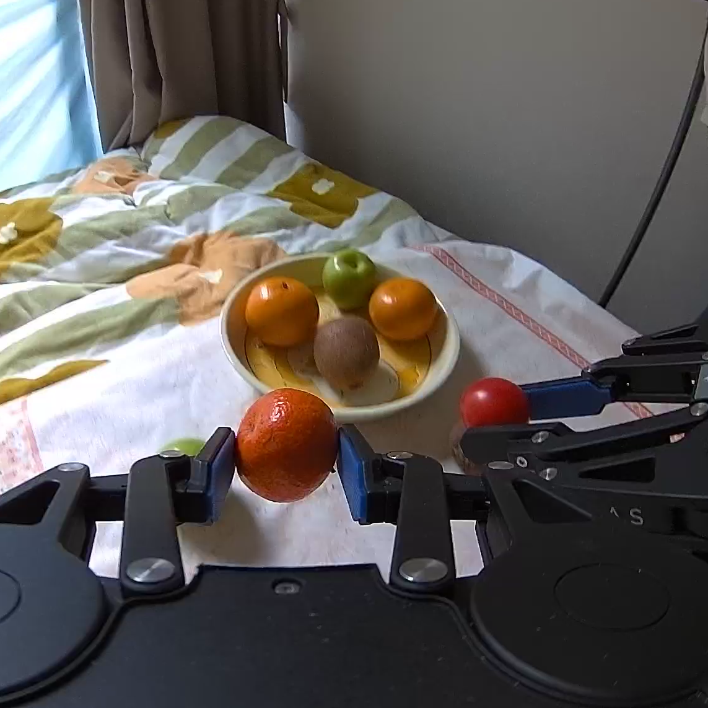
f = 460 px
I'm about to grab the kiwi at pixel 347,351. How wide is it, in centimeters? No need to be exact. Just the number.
5
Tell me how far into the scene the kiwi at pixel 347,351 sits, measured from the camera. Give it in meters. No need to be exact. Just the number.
0.34
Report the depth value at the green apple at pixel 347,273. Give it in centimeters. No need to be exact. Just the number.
41
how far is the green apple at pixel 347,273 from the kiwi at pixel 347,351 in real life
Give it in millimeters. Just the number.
92
